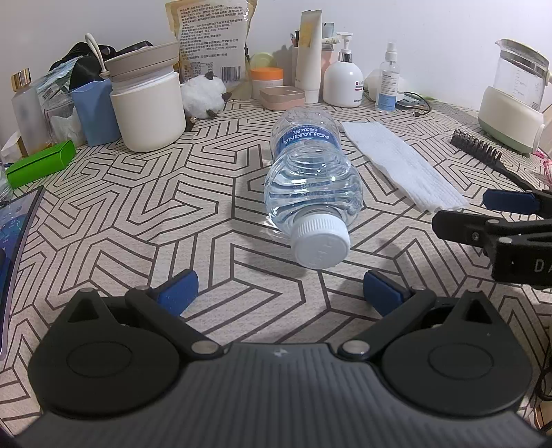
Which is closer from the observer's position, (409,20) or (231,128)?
(231,128)

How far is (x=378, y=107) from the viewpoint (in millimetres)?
430

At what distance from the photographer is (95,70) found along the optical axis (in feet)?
1.125

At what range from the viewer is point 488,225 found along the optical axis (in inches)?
4.02

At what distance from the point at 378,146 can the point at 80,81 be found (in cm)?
52.5

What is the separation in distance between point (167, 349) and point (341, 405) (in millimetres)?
45

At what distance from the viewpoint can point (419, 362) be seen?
0.160 feet

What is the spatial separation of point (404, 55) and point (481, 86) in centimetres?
27.6

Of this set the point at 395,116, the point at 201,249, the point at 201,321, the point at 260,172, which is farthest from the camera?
the point at 395,116

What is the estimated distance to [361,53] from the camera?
1.697ft

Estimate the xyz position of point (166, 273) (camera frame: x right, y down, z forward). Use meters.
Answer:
(-0.076, 0.040, 0.161)

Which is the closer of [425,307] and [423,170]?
[425,307]

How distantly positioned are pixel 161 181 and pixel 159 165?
3.8cm

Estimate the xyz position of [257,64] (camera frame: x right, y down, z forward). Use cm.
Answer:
(-4.5, -31.3, 47.1)

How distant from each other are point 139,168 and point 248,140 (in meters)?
0.141

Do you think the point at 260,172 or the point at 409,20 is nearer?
the point at 260,172

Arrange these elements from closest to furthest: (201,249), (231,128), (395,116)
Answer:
(201,249), (231,128), (395,116)

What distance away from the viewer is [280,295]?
15.0cm

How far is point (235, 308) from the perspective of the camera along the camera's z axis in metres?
0.143

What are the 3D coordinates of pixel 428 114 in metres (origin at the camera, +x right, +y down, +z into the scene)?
(0.325, -0.218, 0.460)

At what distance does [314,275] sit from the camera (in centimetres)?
16.2

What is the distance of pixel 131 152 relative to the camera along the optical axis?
0.999 ft

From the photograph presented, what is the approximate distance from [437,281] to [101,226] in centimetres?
27.8
